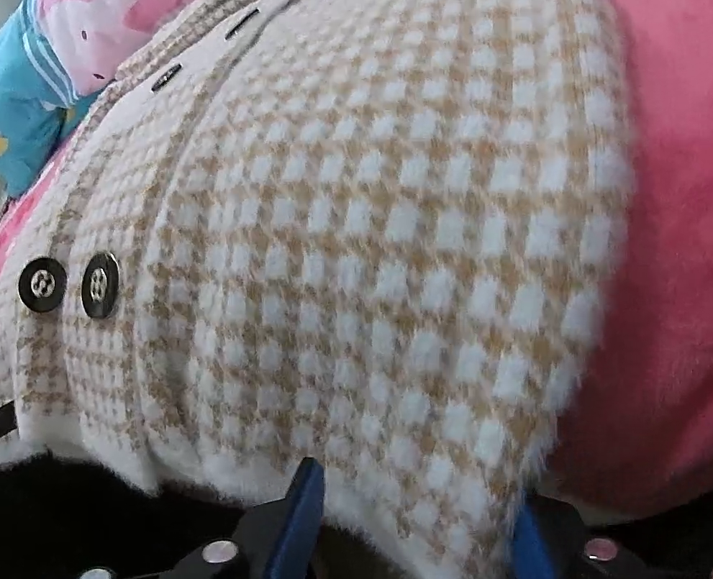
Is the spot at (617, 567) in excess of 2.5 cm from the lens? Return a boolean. True
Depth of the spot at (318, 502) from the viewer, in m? 0.097 m, roughly.
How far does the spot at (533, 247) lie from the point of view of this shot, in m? Its depth is about 0.086 m.
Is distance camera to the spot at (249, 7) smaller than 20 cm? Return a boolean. False
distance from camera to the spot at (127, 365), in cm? That's 15.9 cm.
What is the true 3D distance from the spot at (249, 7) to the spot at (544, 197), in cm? My estimate is 31.0 cm.
